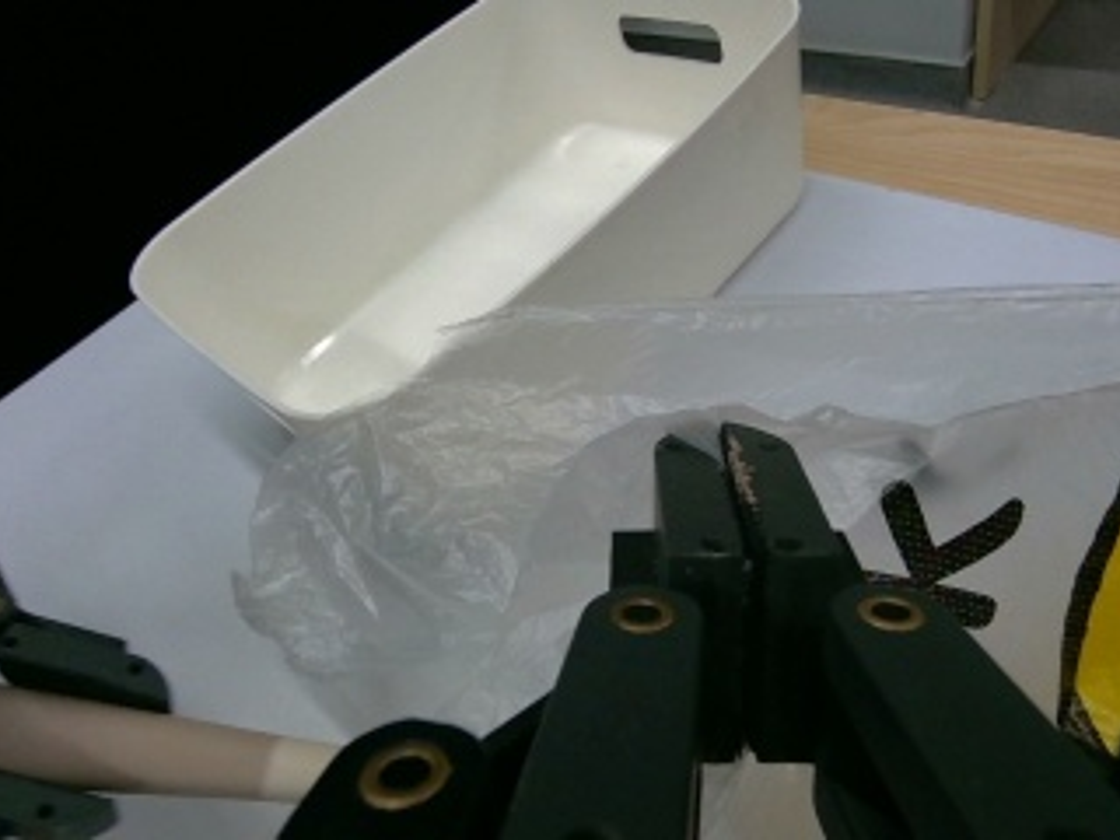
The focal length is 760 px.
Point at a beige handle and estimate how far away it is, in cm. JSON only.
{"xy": [85, 743], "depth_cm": 17.9}
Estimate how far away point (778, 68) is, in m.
0.310
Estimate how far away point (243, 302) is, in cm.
37.5
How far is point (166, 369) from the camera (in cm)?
44.2
